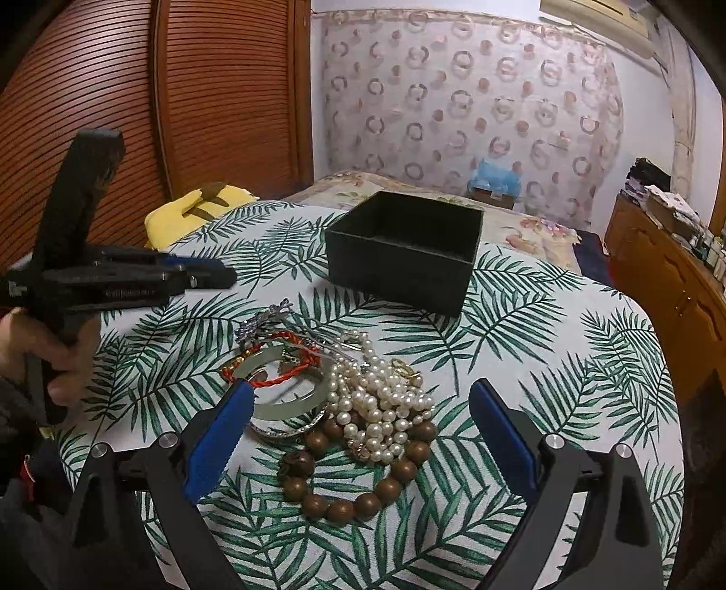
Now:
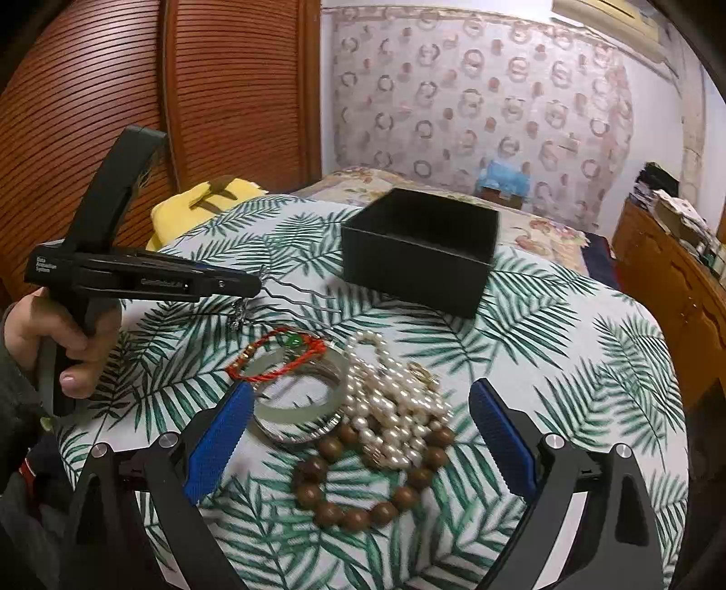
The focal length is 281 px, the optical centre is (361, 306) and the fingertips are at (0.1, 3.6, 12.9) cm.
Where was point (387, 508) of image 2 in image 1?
[371, 500]
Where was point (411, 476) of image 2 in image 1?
[394, 468]
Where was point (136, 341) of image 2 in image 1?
[131, 346]
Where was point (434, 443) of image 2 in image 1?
[418, 437]
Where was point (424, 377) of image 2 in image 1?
[406, 374]
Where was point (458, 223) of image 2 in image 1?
[443, 224]
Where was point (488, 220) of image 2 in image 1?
[474, 220]
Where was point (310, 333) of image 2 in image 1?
[297, 334]
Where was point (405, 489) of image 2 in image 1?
[388, 481]
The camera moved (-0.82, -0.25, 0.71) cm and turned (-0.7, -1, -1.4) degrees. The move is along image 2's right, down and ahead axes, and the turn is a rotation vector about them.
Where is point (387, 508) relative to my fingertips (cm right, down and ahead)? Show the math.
In image 1: (371, 500)
Lens distortion: too large to triangulate
Depth ≈ 11.1 cm
Right of the camera ≈ 1.2 cm
Down from the camera ≈ 9.9 cm
From the fingertips = (right, down, depth) - fingertips = (1.2, 9.9, 11.1) - (0.1, 3.6, 12.9) = (1.1, 6.3, -1.8) cm
Is that point where the fingertips would close? no
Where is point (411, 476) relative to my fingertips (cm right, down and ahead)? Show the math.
In image 1: (394, 468)
Lens distortion: too large to triangulate
Depth ≈ 12.5 cm
Right of the camera ≈ 2.6 cm
Down from the camera ≈ 8.9 cm
From the fingertips = (right, down, depth) - fingertips = (2.6, 8.9, 12.5) - (0.1, 3.6, 12.9) = (2.5, 5.3, -0.4) cm
Is that point where the fingertips would close? no
